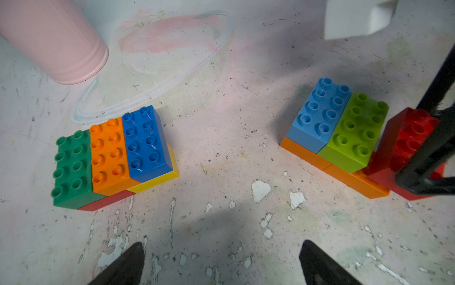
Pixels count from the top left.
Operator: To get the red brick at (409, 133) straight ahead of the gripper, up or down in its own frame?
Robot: up
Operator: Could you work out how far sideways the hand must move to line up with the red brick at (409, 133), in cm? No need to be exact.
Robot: 14 centimeters to the right
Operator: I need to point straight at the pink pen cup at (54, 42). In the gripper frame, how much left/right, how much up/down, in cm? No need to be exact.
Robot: 20 centimeters to the left and 11 centimeters up
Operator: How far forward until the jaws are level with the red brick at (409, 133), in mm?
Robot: approximately 53 millimeters
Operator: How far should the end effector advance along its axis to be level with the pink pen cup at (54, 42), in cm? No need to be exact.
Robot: approximately 16 centimeters
